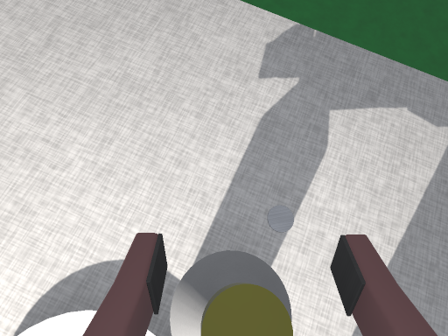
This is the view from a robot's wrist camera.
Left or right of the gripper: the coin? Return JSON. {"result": "right"}
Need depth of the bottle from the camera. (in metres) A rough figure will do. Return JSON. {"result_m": 0.10}
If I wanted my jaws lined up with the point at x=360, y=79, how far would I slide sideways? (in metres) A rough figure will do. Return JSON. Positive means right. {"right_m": 0.14}
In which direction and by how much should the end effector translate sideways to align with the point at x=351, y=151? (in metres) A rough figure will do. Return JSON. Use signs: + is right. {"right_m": 0.12}
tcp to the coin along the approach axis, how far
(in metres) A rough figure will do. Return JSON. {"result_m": 0.11}
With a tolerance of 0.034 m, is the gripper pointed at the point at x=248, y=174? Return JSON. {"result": false}
